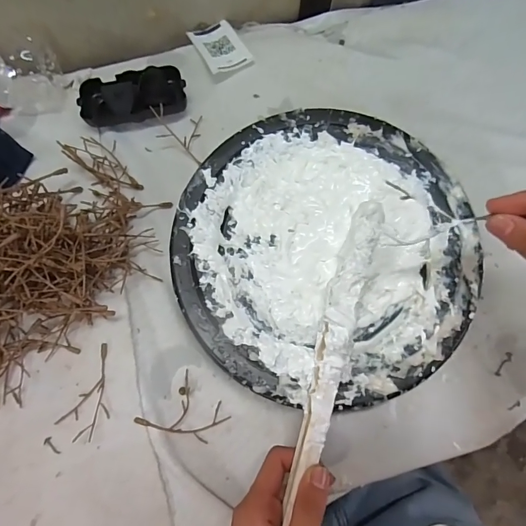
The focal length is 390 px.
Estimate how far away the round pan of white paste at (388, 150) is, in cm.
36.5
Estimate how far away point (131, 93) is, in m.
0.397
